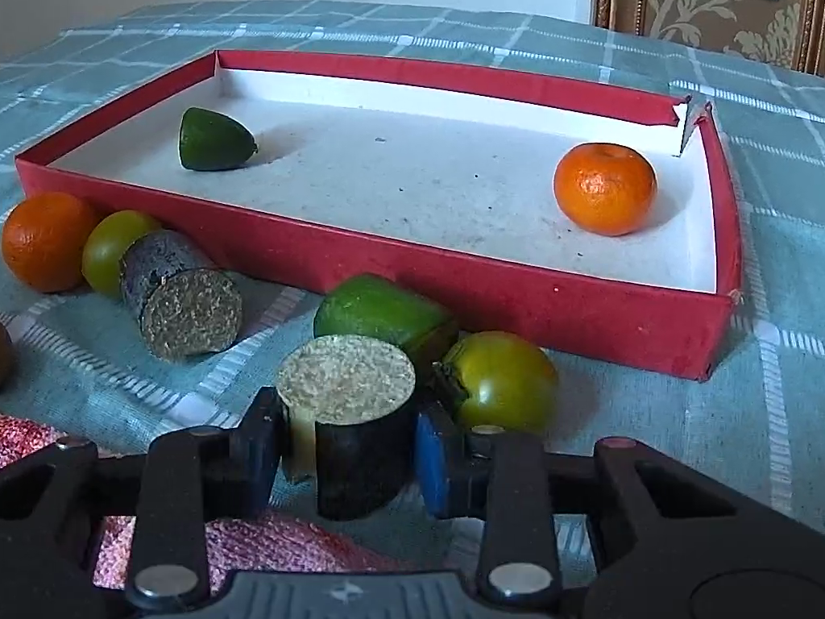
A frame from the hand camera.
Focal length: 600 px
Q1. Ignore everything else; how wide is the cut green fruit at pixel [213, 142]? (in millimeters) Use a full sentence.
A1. The real-world width of the cut green fruit at pixel [213, 142] is close to 38 millimeters.

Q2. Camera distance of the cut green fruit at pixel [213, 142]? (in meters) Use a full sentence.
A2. The range from the camera to the cut green fruit at pixel [213, 142] is 0.293 meters.

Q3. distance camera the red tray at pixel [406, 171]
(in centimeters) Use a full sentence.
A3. Along the camera's viewing axis, the red tray at pixel [406, 171] is 29.7 centimeters out.

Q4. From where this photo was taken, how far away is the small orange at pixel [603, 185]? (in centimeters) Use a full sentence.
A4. The small orange at pixel [603, 185] has a depth from the camera of 22.9 centimeters.

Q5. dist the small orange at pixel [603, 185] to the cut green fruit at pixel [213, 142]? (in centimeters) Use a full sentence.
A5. The cut green fruit at pixel [213, 142] lies at a distance from the small orange at pixel [603, 185] of about 18.4 centimeters.

